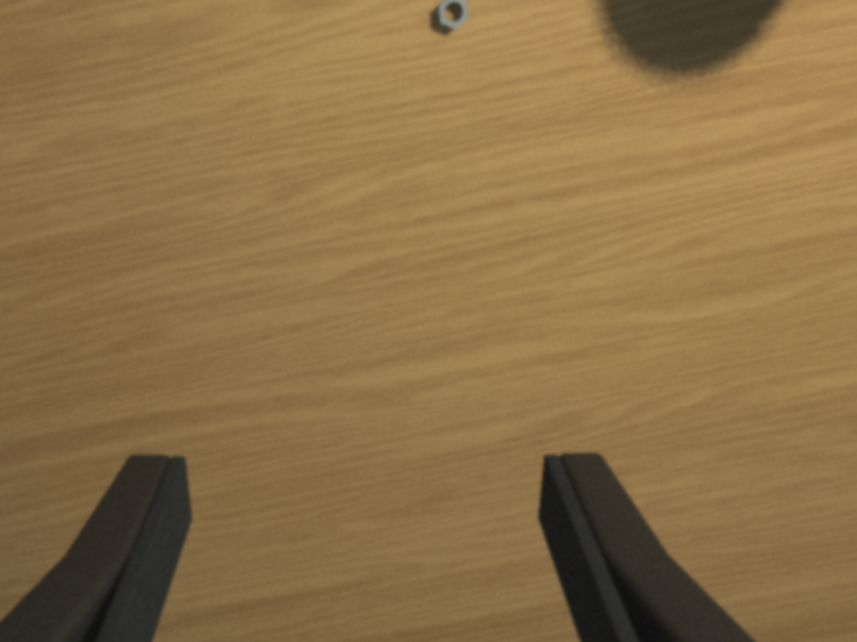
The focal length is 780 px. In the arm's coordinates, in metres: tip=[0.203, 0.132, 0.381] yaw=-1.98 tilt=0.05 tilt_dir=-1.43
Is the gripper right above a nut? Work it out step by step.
Nut: pixel (462, 12)
Going straight down, the gripper lands at: (338, 171)
Offset right in the picture ~ 0.059 m
Offset up in the picture ~ 0.073 m
Picture right, in the arm's axes = (cos(yaw), sin(yaw)) = (cos(-1.98), sin(-1.98)) = (-0.398, -0.917)
Picture up, in the arm's axes = (-sin(yaw), cos(yaw)) = (0.917, -0.398)
Move = offset right * picture right + offset up * picture up = 0.059 * (-0.398, -0.917) + 0.073 * (0.917, -0.398) = (0.043, -0.083) m
Target = tip + move = (0.203, 0.132) + (0.043, -0.083) = (0.246, 0.049) m
Length of the move = sqrt(0.043**2 + (-0.083)**2) = 0.093 m
Lined up (within 0.02 m)? 0.093 >= 0.02, so no
